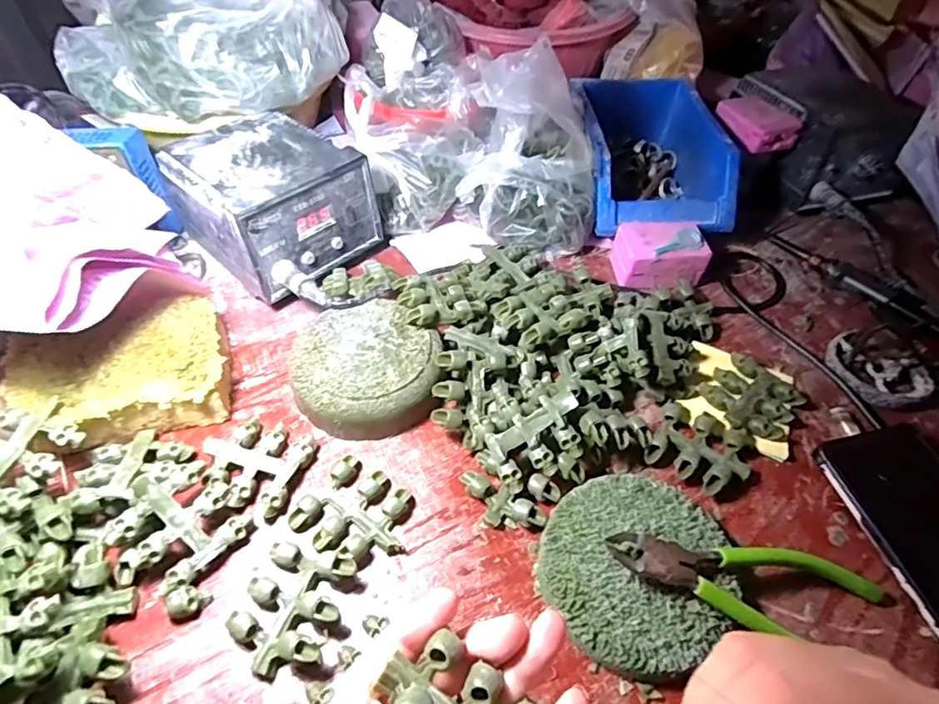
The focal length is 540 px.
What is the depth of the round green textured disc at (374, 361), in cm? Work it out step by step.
Edge pixels: (289, 371), (441, 372)
Physical size ~ 10.6 cm
Size in pixels = sqrt((441 - 289)**2 + (372 - 371)**2) = 152 px
Depth = focal length * physical size / size in pixels = 540 * 10.6 / 152 = 37.7 cm
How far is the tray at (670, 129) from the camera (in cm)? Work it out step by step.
Edge pixels: (593, 157), (740, 157)
Physical size ~ 14.0 cm
Size in pixels = 740 - 593 = 147 px
Depth = focal length * physical size / size in pixels = 540 * 14.0 / 147 = 51.4 cm
